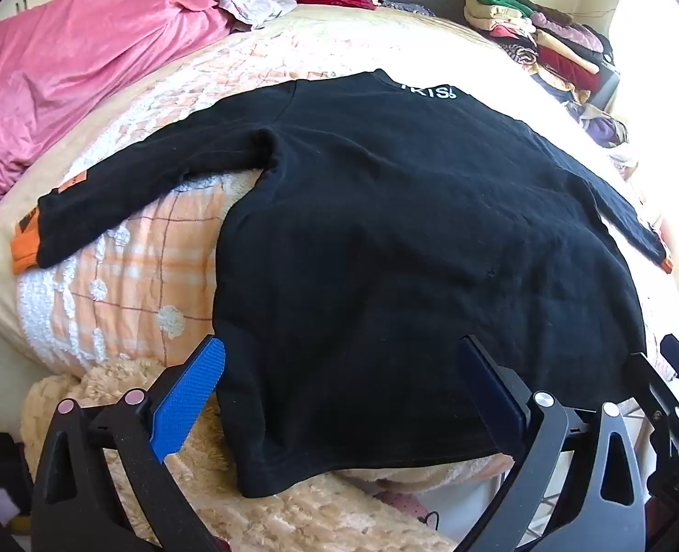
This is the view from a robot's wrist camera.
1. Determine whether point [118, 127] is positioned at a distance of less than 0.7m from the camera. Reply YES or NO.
YES
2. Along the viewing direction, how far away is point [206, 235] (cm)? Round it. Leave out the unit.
20
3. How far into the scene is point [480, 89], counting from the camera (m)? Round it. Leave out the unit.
0.43
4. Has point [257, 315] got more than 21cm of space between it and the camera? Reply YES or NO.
NO
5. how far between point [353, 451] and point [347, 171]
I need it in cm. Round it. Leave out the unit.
21
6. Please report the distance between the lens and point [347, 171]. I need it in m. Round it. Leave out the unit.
0.23
